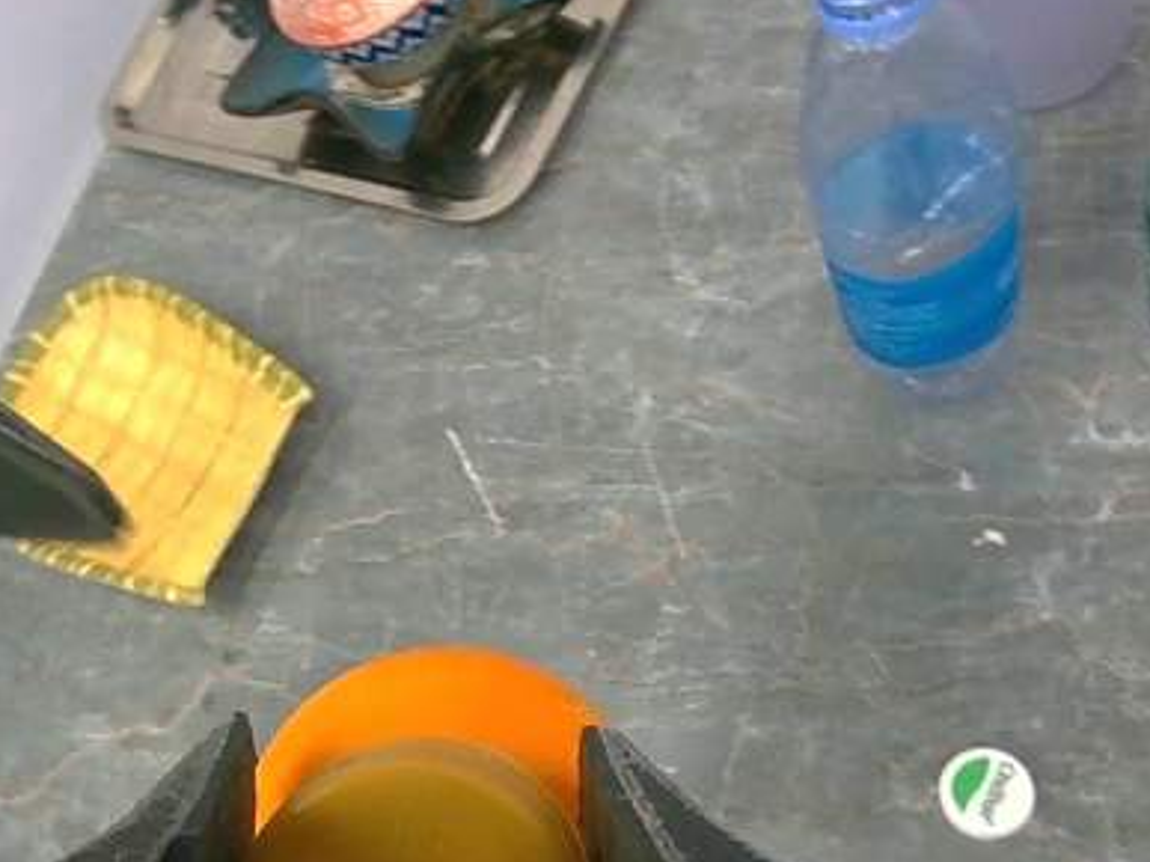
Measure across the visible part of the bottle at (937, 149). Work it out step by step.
Real size ~ 6.5 cm
Opposite edges: (800, 155), (1017, 147)
Apparent size = sqrt((1017 - 800)**2 + (155 - 147)**2) = 217 px
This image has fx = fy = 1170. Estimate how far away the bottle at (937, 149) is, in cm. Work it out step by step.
Depth = focal length * real size / apparent size = 1170 * 6.5 / 217 = 35.0 cm
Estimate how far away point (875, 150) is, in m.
0.348
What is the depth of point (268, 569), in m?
0.603
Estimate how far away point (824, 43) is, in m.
0.328
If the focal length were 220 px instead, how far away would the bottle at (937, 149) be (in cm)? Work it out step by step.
Depth = focal length * real size / apparent size = 220 * 6.5 / 217 = 6.6 cm
